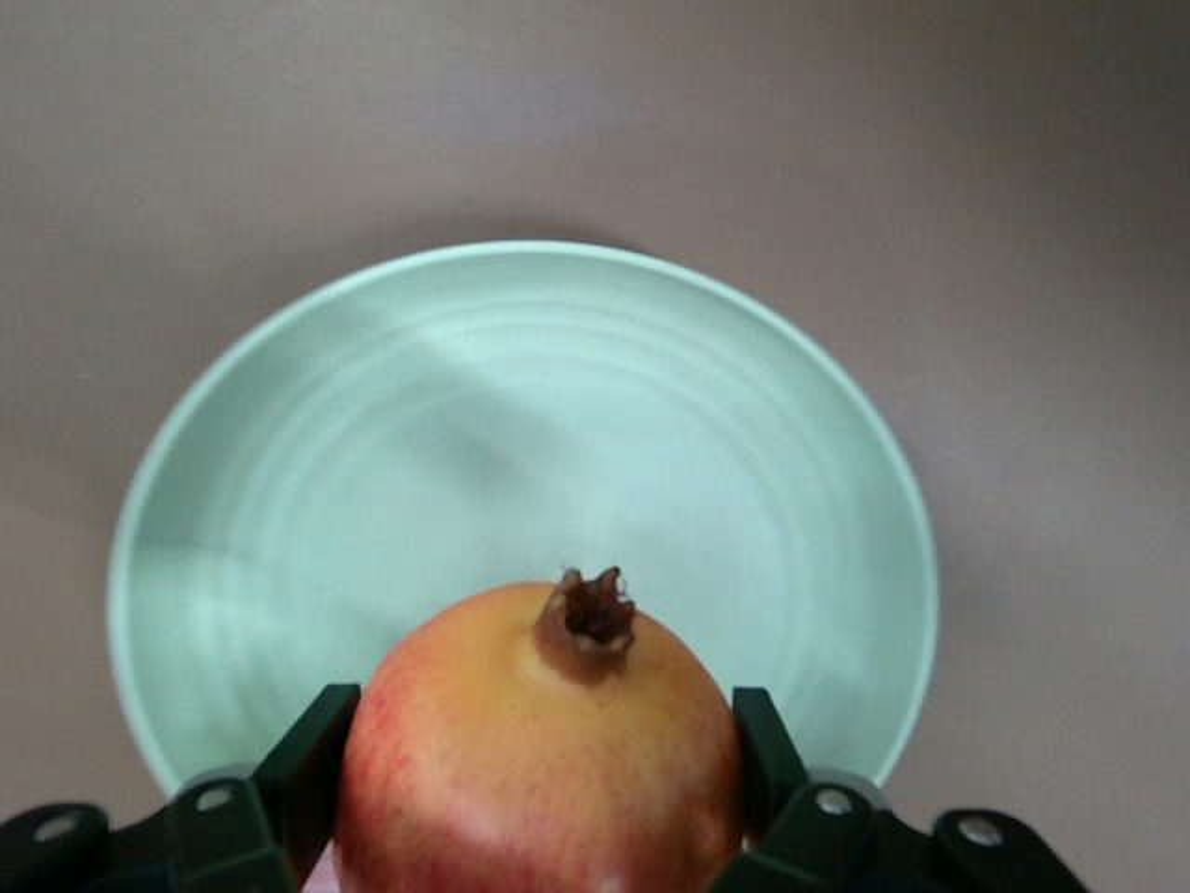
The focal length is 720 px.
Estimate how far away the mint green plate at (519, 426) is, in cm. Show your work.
Real span ≈ 21.4 cm
Edge pixels: (120, 521), (925, 512)
Span in pixels = √((925 − 120)² + (521 − 512)²) = 805 px
Distance from the camera = focal length × real span ÷ span in pixels = 720 × 21.4 ÷ 805 = 19.1 cm
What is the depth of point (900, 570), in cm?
20.9
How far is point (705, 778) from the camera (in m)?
0.117
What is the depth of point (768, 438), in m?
0.209
